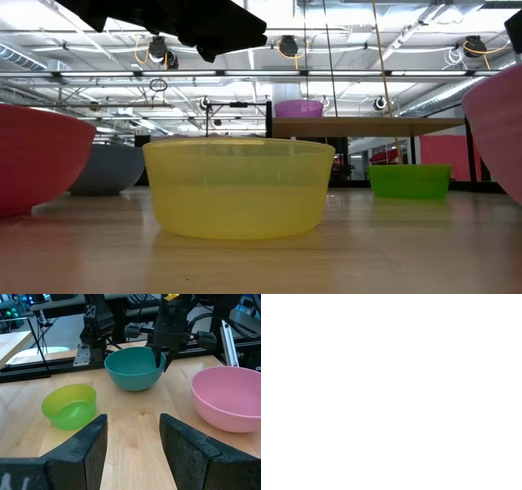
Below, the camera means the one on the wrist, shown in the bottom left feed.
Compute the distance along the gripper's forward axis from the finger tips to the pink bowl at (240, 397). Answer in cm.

24.0

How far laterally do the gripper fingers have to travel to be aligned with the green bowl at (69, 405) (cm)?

left by 13.0

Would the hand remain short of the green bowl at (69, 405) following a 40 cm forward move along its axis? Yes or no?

no

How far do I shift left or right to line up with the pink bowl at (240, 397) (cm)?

right by 23.8

